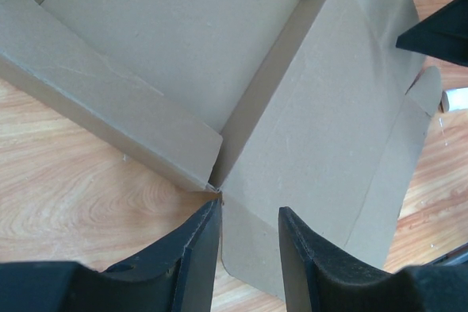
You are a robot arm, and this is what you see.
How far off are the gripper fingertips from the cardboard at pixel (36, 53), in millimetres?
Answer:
167 millimetres.
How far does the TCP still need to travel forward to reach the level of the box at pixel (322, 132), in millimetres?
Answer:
143 millimetres forward.
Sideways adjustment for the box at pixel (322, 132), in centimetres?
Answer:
From here, 6.9 centimetres right.
